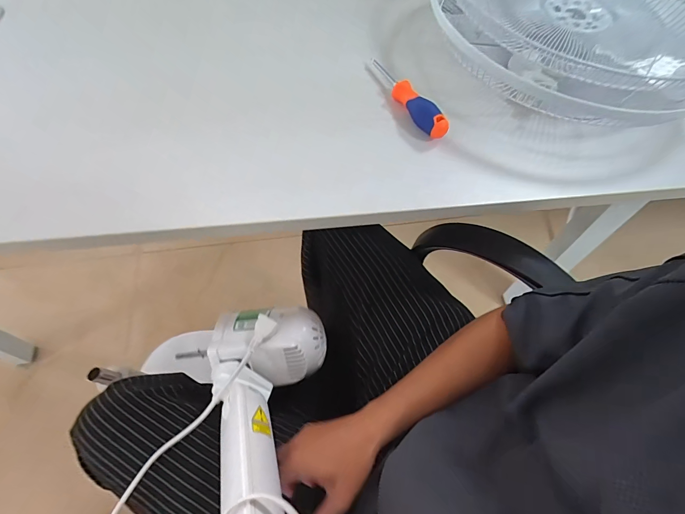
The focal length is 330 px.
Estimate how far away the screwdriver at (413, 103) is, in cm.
47.4
